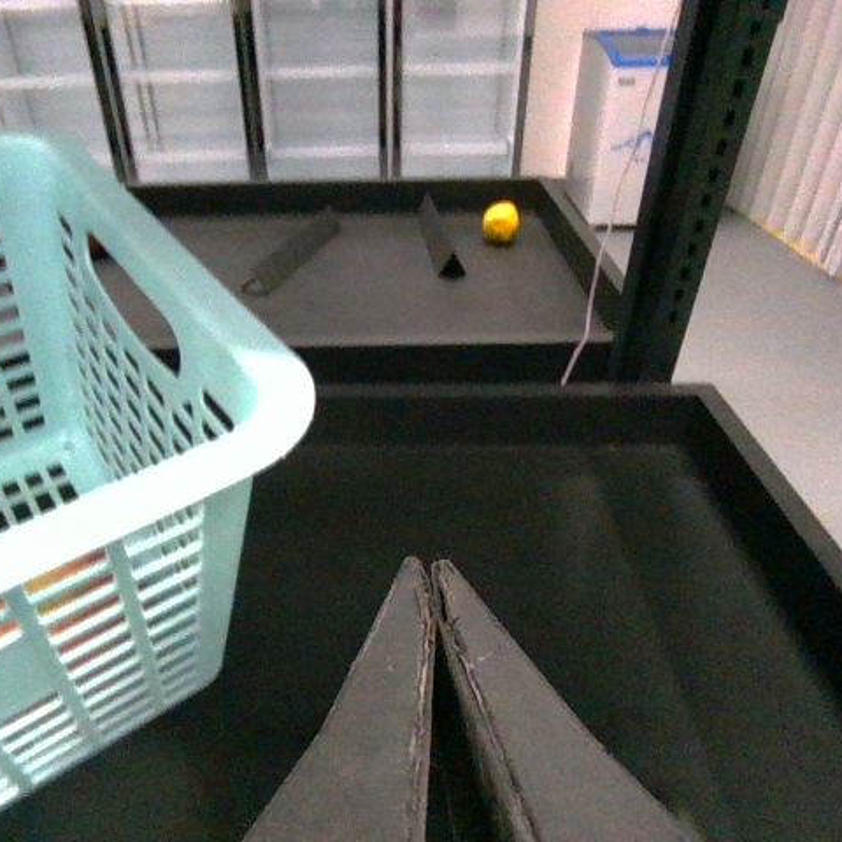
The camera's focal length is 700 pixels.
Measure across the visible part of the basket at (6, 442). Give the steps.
Actual size ≈ 28.8 cm
Edge pixels: (61, 142), (61, 769)
Apparent size = 769 − 142 = 627 px
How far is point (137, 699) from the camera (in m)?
0.298
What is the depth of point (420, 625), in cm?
8.1
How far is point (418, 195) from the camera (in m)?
1.445
